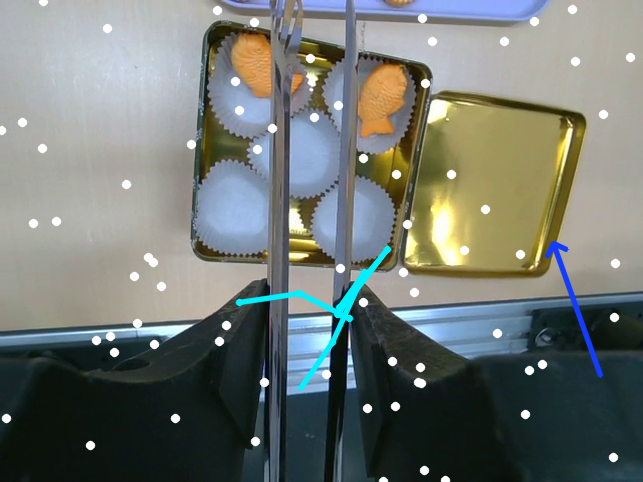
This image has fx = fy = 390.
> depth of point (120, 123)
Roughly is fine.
308 mm.
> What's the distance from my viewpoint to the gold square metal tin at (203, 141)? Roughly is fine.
295 mm.
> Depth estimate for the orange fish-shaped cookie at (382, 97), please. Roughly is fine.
311 mm.
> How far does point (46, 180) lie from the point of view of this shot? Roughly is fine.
308 mm.
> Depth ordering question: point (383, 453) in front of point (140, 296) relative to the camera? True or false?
True.
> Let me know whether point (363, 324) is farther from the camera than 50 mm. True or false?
True.
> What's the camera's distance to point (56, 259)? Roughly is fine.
326 mm.
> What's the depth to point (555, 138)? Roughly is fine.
397 mm.
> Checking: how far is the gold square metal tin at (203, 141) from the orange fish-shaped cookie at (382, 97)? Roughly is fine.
143 mm.
